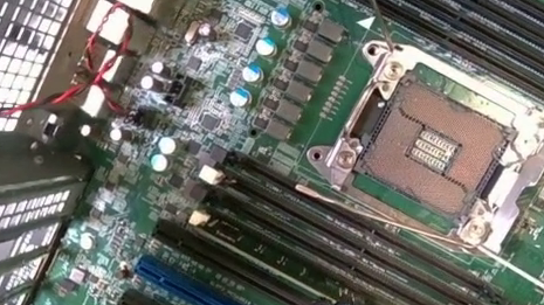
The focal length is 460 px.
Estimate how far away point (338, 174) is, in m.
0.220
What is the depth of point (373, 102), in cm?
21.6
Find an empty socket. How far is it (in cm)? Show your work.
Position in the image: (431, 146)
Endpoints: (380, 121), (489, 176)
Size in the image = √((489 − 380)² + (176 − 121)²) = 122 px
True size ≈ 5.7 cm
Distance = focal length × true size / size in the image = 460 × 5.7 / 122 = 21.5 cm
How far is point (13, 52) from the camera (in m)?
0.167
